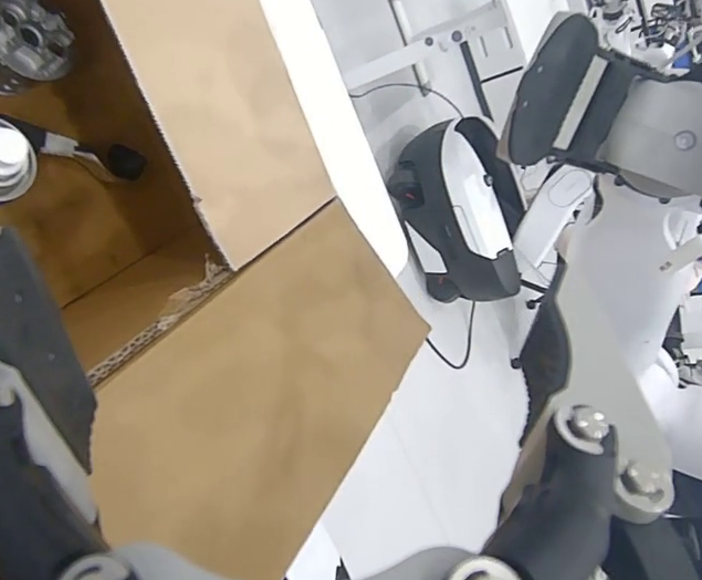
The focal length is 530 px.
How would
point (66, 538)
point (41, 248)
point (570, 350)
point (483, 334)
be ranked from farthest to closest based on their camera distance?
point (483, 334), point (41, 248), point (570, 350), point (66, 538)

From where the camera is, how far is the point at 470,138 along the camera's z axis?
2061 millimetres

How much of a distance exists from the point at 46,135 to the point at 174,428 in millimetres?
236

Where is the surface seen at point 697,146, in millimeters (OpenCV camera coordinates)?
(140, -58, 222)

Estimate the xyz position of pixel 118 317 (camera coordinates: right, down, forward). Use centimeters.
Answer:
(-12.7, 1.5, 28.0)

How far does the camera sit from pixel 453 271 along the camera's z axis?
2062 millimetres

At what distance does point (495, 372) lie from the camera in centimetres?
266.6

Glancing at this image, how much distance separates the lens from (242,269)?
0.299 meters

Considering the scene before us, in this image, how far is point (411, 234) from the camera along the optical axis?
6.793ft

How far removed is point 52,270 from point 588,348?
35.5 centimetres

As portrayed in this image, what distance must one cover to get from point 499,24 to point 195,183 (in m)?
1.568

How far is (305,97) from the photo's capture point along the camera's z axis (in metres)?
0.629

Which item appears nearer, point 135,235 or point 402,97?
point 135,235

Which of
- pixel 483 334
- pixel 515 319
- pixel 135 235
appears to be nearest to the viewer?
pixel 135 235

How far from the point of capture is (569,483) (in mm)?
80

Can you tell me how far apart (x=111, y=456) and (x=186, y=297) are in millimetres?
88

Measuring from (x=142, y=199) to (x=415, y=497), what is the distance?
1.848 m

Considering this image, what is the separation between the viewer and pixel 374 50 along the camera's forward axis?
2.119 meters

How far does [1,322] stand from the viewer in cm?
8.1

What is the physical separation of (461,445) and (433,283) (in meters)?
0.698

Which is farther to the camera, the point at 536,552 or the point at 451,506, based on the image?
the point at 451,506

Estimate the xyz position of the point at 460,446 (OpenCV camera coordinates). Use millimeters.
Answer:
(448, 644, 2304)

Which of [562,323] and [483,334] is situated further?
[483,334]
